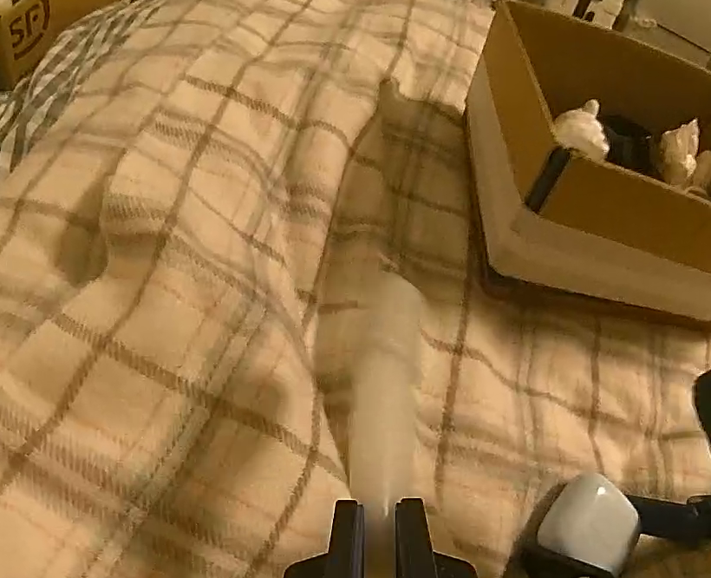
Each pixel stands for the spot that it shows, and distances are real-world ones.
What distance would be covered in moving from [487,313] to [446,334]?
3.3 centimetres

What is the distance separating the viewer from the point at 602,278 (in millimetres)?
278

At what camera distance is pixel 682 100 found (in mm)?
365

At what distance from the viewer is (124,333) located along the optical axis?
0.184 m

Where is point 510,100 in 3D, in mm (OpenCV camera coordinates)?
(88, -113, 290)

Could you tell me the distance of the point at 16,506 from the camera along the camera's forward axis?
14.2 centimetres

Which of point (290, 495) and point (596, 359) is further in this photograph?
point (596, 359)

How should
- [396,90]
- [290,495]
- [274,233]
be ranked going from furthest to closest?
[396,90] > [274,233] > [290,495]

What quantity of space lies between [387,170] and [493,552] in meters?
0.234

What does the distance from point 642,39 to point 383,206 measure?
2.008 metres

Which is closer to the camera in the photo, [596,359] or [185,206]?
[185,206]

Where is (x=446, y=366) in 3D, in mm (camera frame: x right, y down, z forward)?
(45, 38, 263)

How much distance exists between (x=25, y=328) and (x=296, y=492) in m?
0.125

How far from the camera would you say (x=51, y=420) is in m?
0.161

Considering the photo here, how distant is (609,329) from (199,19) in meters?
0.358

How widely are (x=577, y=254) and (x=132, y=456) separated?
23.2cm

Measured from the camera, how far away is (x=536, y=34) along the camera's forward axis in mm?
345

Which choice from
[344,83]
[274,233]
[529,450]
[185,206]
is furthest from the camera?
[344,83]

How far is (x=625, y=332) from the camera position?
0.308 metres

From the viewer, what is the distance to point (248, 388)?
0.198 metres

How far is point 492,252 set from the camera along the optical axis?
28.8 centimetres

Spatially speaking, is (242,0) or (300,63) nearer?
(300,63)

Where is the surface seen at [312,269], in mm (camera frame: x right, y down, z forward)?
(-23, -11, 283)
